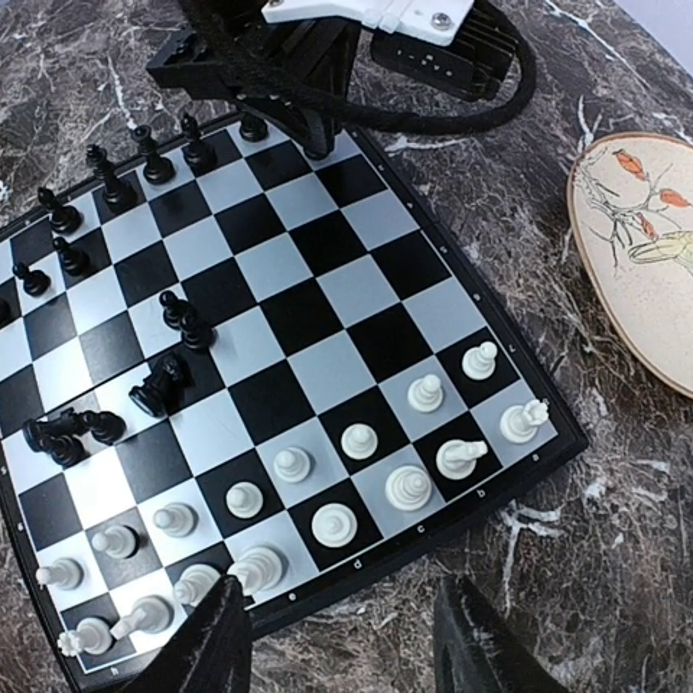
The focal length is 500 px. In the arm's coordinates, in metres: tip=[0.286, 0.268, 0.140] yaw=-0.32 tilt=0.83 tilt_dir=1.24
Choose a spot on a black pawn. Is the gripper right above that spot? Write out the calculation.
Black pawn: pixel (67, 217)
Where the gripper would land: (338, 567)
Error right in the picture ≈ -0.161 m
Error up in the picture ≈ 0.181 m
Picture right, in the arm's axes = (cos(yaw), sin(yaw)) = (cos(-0.32), sin(-0.32)) = (0.949, -0.315)
Picture up, in the arm's axes = (-sin(yaw), cos(yaw)) = (0.315, 0.949)
Move = error right · picture right + error up · picture up = -0.161 · (0.949, -0.315) + 0.181 · (0.315, 0.949) = (-0.096, 0.222) m
Target = tip + move = (0.286, 0.268) + (-0.096, 0.222) = (0.190, 0.490) m
Length of the move = √((-0.096)² + 0.222²) = 0.242 m
Lined up (within 0.02 m)? 0.242 ≥ 0.02, so no
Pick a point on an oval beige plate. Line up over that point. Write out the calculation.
Oval beige plate: pixel (692, 263)
Where the gripper would land: (338, 567)
Error right in the picture ≈ 0.226 m
Error up in the picture ≈ 0.159 m
Picture right, in the arm's axes = (cos(yaw), sin(yaw)) = (cos(-0.32), sin(-0.32)) = (0.949, -0.315)
Picture up, in the arm's axes = (-sin(yaw), cos(yaw)) = (0.315, 0.949)
Move = error right · picture right + error up · picture up = 0.226 · (0.949, -0.315) + 0.159 · (0.315, 0.949) = (0.265, 0.080) m
Target = tip + move = (0.286, 0.268) + (0.265, 0.080) = (0.551, 0.348) m
Length of the move = √(0.265² + 0.080²) = 0.277 m
Lined up to begin with (within 0.02 m)? 0.277 ≥ 0.02, so no
